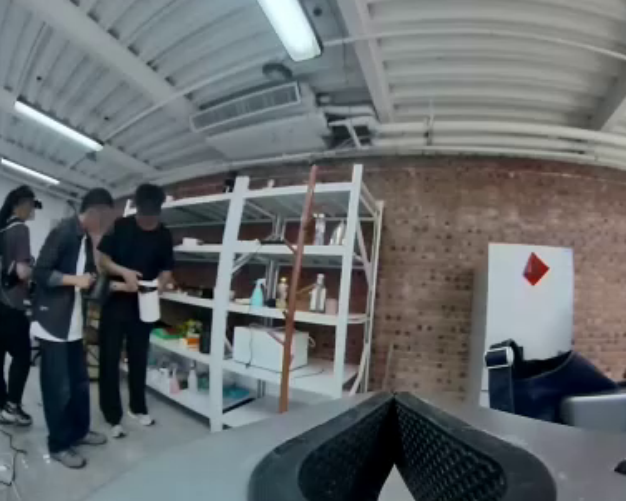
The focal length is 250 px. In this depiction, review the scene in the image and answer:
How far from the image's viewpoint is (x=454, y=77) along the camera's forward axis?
154.4 centimetres

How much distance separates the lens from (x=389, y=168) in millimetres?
2195

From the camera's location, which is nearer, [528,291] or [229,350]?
[528,291]

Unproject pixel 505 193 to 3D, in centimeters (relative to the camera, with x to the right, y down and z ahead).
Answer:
(155.3, -52.0, 166.0)

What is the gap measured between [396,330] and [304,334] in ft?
2.361

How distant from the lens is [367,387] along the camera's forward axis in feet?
6.053

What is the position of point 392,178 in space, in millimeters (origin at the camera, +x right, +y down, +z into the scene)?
(693, -668, 2157)

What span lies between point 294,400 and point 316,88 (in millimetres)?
2755

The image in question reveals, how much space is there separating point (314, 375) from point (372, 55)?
215.7cm

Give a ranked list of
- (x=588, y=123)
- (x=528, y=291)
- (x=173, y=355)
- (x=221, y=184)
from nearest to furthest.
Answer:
(x=528, y=291) → (x=588, y=123) → (x=173, y=355) → (x=221, y=184)

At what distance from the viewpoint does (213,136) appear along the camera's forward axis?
2501 millimetres

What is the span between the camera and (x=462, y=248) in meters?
1.743

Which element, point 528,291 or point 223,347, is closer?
point 528,291

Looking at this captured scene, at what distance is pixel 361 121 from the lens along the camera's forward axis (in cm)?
193.1

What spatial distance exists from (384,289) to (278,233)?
3.712 feet

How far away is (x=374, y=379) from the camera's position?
1841 mm

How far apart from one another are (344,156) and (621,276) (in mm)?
2757

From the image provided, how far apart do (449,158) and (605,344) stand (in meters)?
2.099

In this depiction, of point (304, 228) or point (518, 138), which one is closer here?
point (304, 228)

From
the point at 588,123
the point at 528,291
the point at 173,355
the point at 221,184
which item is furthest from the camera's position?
the point at 221,184

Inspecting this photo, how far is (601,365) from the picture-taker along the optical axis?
0.978 meters

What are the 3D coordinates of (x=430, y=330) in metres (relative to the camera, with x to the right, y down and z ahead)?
(0.889, 0.629, 1.724)

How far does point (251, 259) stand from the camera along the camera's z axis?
2.520 metres
